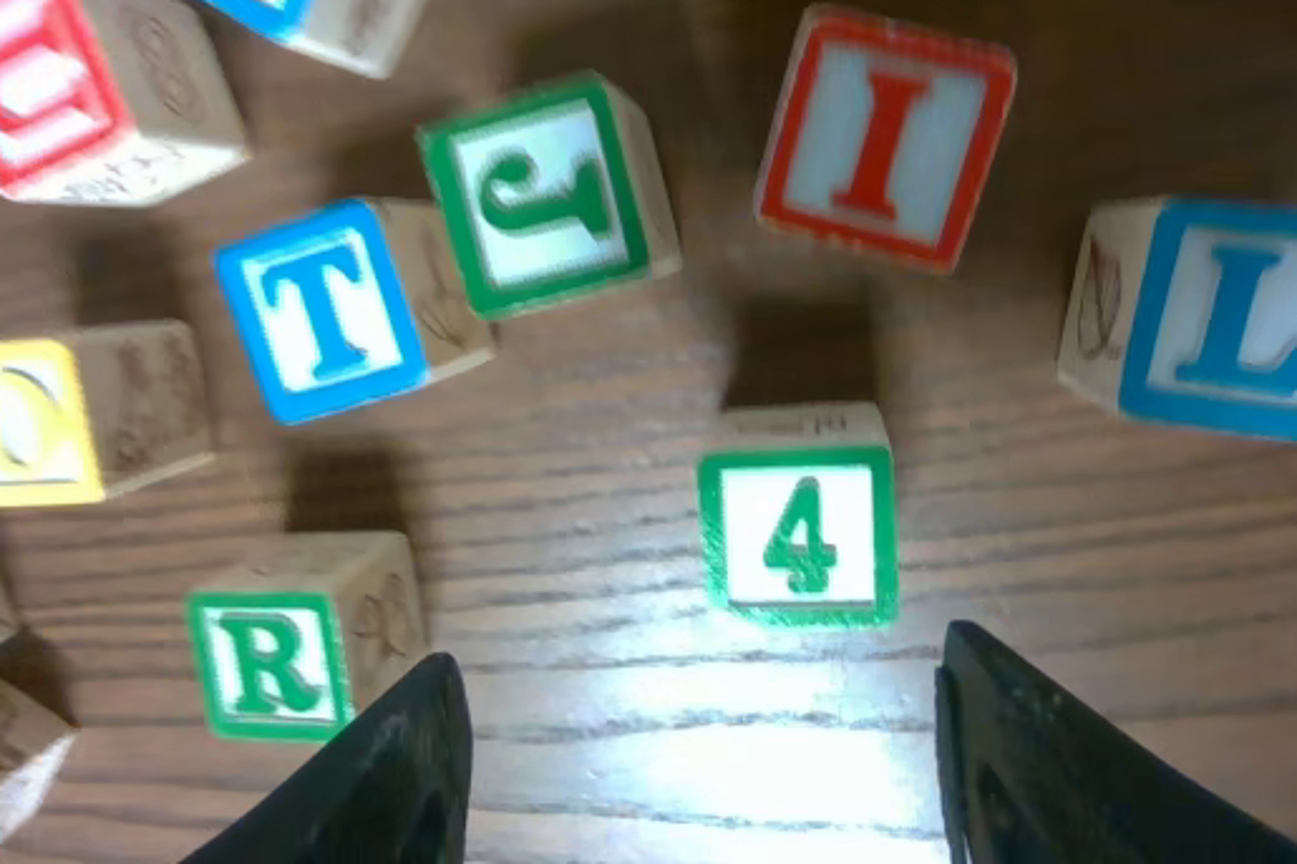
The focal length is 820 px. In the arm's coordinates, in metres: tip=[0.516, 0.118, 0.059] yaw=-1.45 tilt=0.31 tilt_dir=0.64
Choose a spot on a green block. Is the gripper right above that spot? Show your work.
Green block: at (797, 472)
Where the gripper would land: (715, 590)
Error right in the picture ≈ 0.012 m
Error up in the picture ≈ 0.020 m
Picture right, in the arm's axes = (cos(yaw), sin(yaw)) = (cos(-1.45), sin(-1.45)) = (0.121, -0.993)
Picture up, in the arm's axes = (-sin(yaw), cos(yaw)) = (0.993, 0.121)
Move = error right × picture right + error up × picture up = 0.012 × (0.121, -0.993) + 0.020 × (0.993, 0.121) = (0.021, -0.009) m
New position = tip + move = (0.516, 0.118) + (0.021, -0.009) = (0.537, 0.109) m
Length of the move = √(0.021² + (-0.009)²) = 0.023 m
Lined up (within 0.02 m)? 0.023 ≥ 0.02, so no
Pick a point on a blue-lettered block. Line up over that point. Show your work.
Blue-lettered block: at (1227, 298)
Where the gripper would land: (715, 590)
Error right in the picture ≈ 0.069 m
Error up in the picture ≈ 0.047 m
Picture right, in the arm's axes = (cos(yaw), sin(yaw)) = (cos(-1.45), sin(-1.45)) = (0.121, -0.993)
Picture up, in the arm's axes = (-sin(yaw), cos(yaw)) = (0.993, 0.121)
Move = error right × picture right + error up × picture up = 0.069 × (0.121, -0.993) + 0.047 × (0.993, 0.121) = (0.055, -0.063) m
New position = tip + move = (0.516, 0.118) + (0.055, -0.063) = (0.571, 0.055) m
Length of the move = √(0.055² + (-0.063)²) = 0.084 m
Lined up before moving (within 0.02 m)? 0.084 ≥ 0.02, so no
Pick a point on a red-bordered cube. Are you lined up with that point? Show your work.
Red-bordered cube: at (897, 91)
Where the gripper would land: (715, 590)
Error right in the picture ≈ 0.025 m
Error up in the picture ≈ 0.075 m
Picture right, in the arm's axes = (cos(yaw), sin(yaw)) = (cos(-1.45), sin(-1.45)) = (0.121, -0.993)
Picture up, in the arm's axes = (-sin(yaw), cos(yaw)) = (0.993, 0.121)
Move = error right × picture right + error up × picture up = 0.025 × (0.121, -0.993) + 0.075 × (0.993, 0.121) = (0.077, -0.016) m
New position = tip + move = (0.516, 0.118) + (0.077, -0.016) = (0.593, 0.102) m
Length of the move = √(0.077² + (-0.016)²) = 0.079 m
Lined up (within 0.02 m)? 0.079 ≥ 0.02, so no
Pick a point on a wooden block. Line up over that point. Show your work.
Wooden block: at (69, 56)
Where the gripper would land: (715, 590)
Error right in the picture ≈ -0.105 m
Error up in the picture ≈ 0.083 m
Picture right, in the arm's axes = (cos(yaw), sin(yaw)) = (cos(-1.45), sin(-1.45)) = (0.121, -0.993)
Picture up, in the arm's axes = (-sin(yaw), cos(yaw)) = (0.993, 0.121)
Move = error right × picture right + error up × picture up = -0.105 × (0.121, -0.993) + 0.083 × (0.993, 0.121) = (0.070, 0.114) m
New position = tip + move = (0.516, 0.118) + (0.070, 0.114) = (0.586, 0.232) m
Length of the move = √(0.070² + 0.114²) = 0.134 m
Lined up before moving (within 0.02 m)? 0.134 ≥ 0.02, so no
